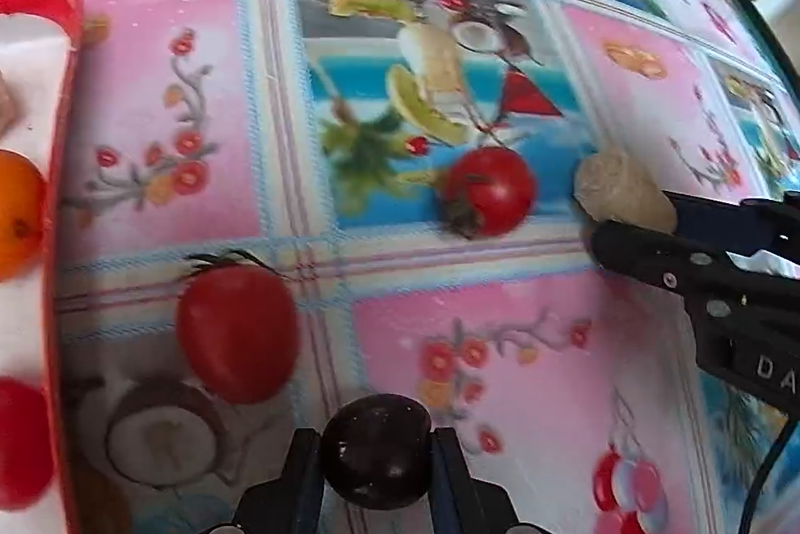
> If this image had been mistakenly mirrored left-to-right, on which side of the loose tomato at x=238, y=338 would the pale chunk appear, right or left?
left
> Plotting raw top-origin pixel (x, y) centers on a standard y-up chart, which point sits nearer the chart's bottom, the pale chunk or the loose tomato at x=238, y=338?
the pale chunk
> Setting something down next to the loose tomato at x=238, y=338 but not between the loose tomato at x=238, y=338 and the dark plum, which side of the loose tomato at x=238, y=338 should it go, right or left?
left
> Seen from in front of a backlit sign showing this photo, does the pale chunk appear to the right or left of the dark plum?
right
